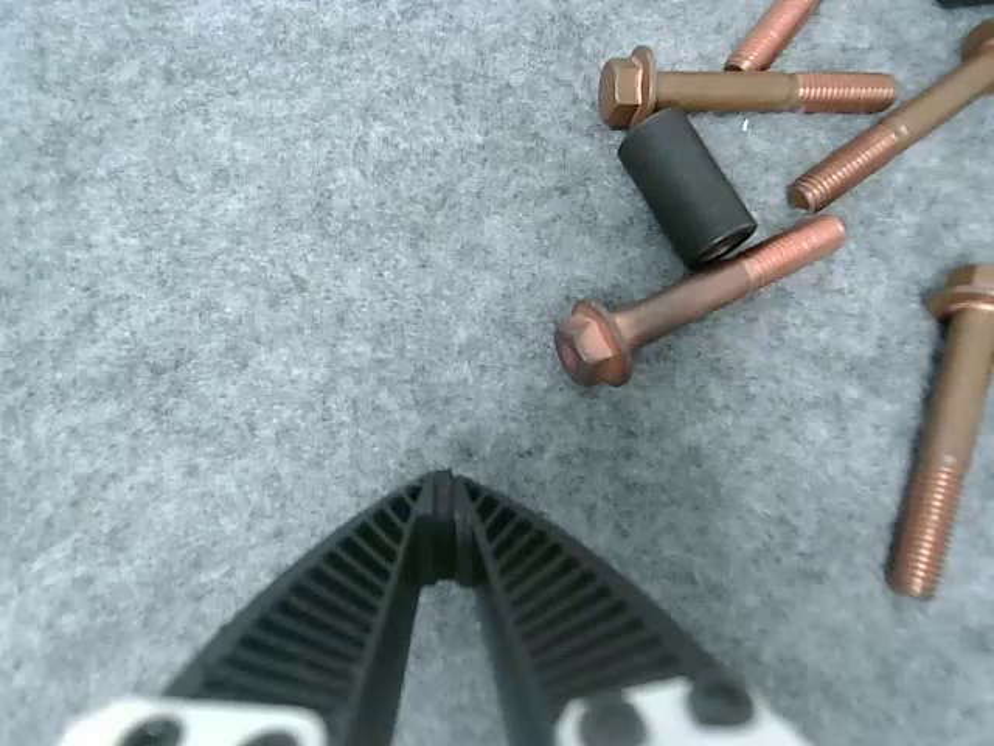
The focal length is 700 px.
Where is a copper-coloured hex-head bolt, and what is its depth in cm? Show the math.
Location: (965, 302)
Edges: (922, 597), (970, 266)
Apparent size = √((970 − 922)² + (597 − 266)²) = 334 px
Real size ≈ 7.4 cm
Distance = focal length × real size / apparent size = 700 × 7.4 / 334 = 15.5 cm
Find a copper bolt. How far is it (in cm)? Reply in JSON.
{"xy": [788, 24], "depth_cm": 18.1}
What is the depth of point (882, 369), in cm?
16.4
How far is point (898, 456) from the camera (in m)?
0.159
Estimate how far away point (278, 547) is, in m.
0.149
